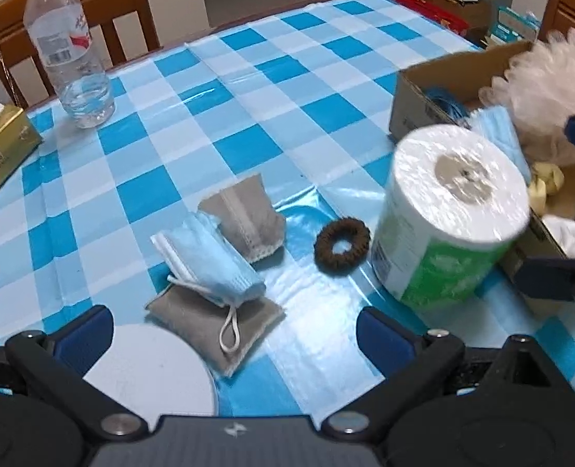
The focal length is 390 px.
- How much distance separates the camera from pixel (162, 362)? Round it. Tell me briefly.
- 20 centimetres from the camera.
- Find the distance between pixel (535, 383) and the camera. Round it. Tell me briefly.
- The camera is 8 centimetres from pixel (535, 383).
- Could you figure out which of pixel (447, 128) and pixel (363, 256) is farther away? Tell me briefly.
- Probably pixel (363, 256).
